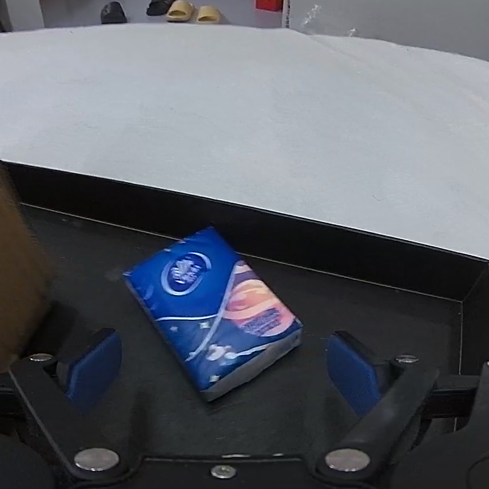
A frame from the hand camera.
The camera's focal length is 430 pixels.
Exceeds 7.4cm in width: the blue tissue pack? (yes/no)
no

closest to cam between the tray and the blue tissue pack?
blue tissue pack

